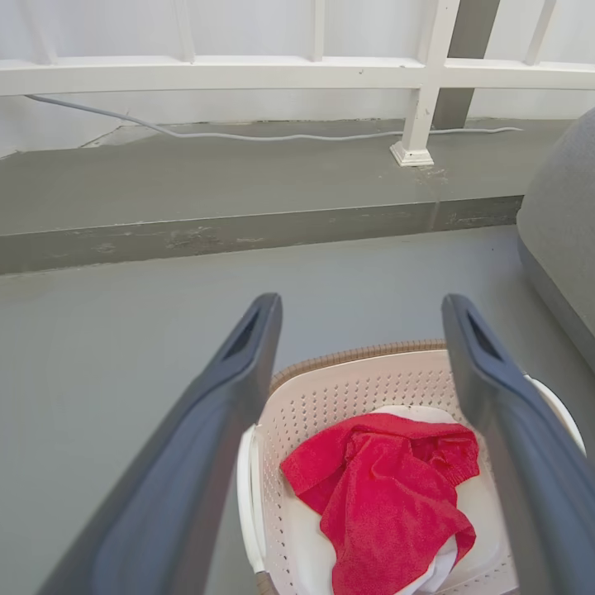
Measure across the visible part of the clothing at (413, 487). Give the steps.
Actual size ≈ 18.7 cm
Opposite edges: (319, 527), (476, 462)
Size in pixels = √((476 − 319)² + (527 − 462)²) = 170 px
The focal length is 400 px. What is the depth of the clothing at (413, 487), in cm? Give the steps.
Depth = focal length × actual size ÷ size in pixels = 400 × 18.7 ÷ 170 = 44.0 cm
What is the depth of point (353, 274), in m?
0.67
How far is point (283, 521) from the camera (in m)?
0.40
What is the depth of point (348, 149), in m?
0.81
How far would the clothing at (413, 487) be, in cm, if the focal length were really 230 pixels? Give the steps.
Depth = focal length × actual size ÷ size in pixels = 230 × 18.7 ÷ 170 = 25.3 cm
